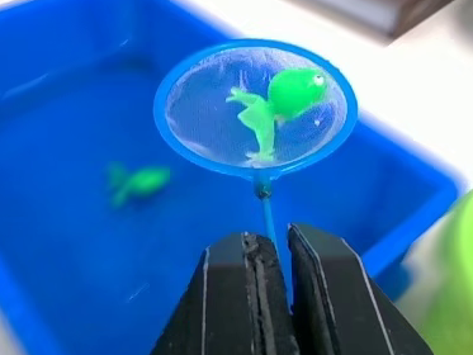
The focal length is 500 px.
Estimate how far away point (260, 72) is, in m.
0.188
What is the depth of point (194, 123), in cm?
17.9
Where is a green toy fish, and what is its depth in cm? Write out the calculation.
Position in the image: (297, 89)
Edges: (247, 126), (326, 87)
Size in pixels = √((326 - 247)² + (126 - 87)²) = 88 px
Real size ≈ 3.2 cm
Depth = focal length · real size / size in pixels = 500 · 3.2 / 88 = 18.2 cm
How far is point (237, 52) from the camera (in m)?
0.193
